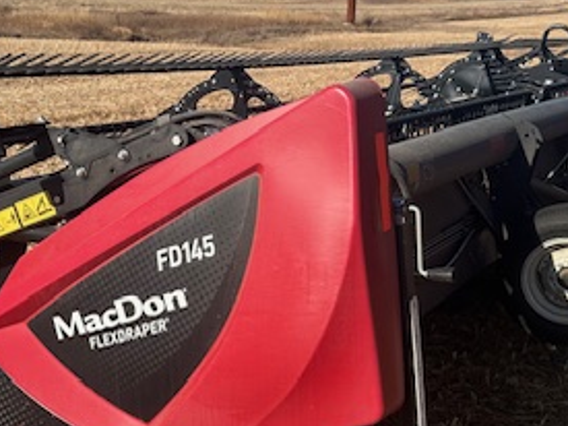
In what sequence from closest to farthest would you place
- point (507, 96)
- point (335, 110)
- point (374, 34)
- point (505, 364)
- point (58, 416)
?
point (335, 110), point (58, 416), point (505, 364), point (507, 96), point (374, 34)

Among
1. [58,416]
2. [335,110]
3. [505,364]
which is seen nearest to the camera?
[335,110]

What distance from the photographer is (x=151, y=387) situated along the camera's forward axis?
104 inches

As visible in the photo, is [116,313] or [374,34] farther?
[374,34]

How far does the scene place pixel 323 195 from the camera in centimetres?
233

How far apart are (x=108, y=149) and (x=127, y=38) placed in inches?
892

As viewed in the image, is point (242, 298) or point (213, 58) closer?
point (242, 298)

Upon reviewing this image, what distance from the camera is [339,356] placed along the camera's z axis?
2.38 m

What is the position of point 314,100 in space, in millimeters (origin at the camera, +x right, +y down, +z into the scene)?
(76, -273, 2379)

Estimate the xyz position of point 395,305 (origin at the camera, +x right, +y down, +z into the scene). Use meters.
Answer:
(0.29, 0.24, 2.44)

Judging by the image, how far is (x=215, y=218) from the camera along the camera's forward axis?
2.49m

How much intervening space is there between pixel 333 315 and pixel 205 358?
0.40m

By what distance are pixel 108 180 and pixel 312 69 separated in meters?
15.6

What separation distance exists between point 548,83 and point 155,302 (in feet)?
12.6

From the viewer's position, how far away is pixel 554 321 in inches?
165

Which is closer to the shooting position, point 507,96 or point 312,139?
point 312,139

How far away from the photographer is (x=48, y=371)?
109 inches

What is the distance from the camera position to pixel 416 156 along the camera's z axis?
10.4 feet

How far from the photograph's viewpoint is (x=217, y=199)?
249 cm

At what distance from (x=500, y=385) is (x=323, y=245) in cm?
187

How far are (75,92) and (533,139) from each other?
1092 cm

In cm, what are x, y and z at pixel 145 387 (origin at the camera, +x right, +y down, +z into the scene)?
(-39, 49, 264)

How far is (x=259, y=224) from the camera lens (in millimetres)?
2423
